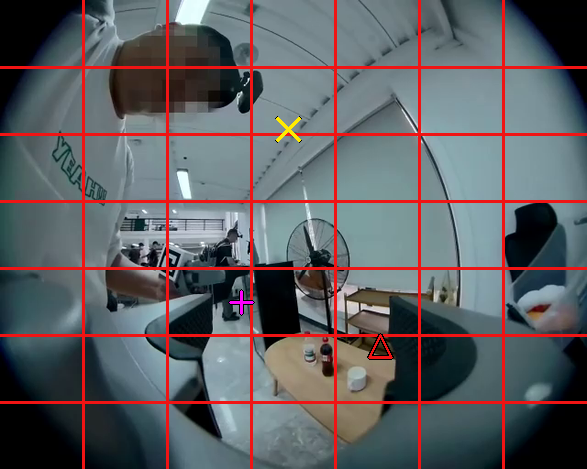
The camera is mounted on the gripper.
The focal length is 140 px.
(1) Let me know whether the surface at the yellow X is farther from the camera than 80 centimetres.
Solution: yep
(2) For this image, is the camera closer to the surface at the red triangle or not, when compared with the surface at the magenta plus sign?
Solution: yep
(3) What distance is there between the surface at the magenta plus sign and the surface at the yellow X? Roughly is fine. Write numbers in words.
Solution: three hundred seventy-four centimetres
